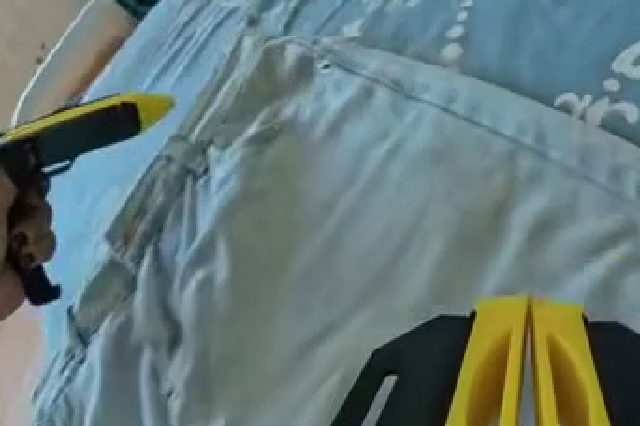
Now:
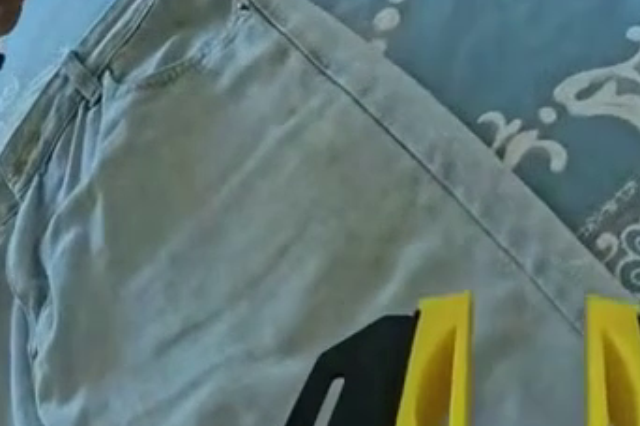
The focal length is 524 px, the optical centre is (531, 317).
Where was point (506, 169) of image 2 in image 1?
[591, 127]
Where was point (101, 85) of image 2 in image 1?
[207, 156]
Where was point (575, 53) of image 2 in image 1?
[620, 33]
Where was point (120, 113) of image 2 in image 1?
[230, 169]
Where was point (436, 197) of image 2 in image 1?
[535, 164]
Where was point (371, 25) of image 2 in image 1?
[440, 57]
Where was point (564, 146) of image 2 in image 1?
[634, 104]
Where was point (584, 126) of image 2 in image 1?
out of view
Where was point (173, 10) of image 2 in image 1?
[259, 88]
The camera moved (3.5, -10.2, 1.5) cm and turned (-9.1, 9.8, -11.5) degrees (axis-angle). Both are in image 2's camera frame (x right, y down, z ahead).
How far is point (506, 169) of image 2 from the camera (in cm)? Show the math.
Match in image 1: (591, 127)
Lens distortion: too large to triangulate
Depth by eye ≈ 36.9 cm
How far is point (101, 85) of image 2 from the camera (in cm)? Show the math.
Match in image 1: (207, 156)
Lens distortion: too large to triangulate
Depth by eye ≈ 40.0 cm
